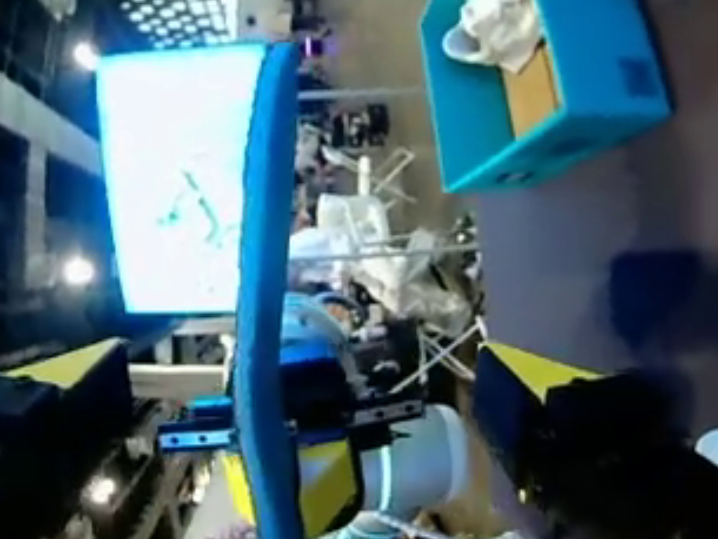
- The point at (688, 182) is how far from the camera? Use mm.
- approximately 412 mm
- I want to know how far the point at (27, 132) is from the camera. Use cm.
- approximately 554.6 cm
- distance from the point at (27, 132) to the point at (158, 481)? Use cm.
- approximately 565.1 cm
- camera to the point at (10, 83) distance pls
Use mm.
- approximately 5122 mm
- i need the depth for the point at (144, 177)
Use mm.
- approximately 1677 mm
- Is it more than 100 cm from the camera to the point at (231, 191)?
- yes
